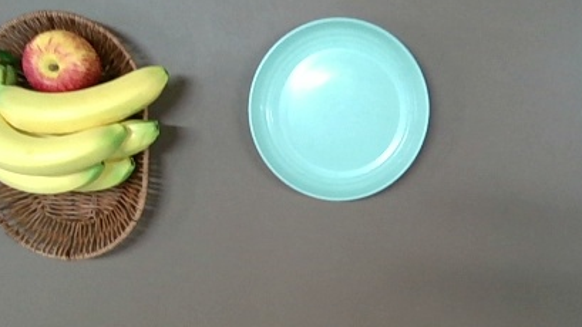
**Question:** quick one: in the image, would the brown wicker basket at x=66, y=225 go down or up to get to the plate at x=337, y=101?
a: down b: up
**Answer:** b

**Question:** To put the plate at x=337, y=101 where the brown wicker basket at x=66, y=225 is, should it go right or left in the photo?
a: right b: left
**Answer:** b

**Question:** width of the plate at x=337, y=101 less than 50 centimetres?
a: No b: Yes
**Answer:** b

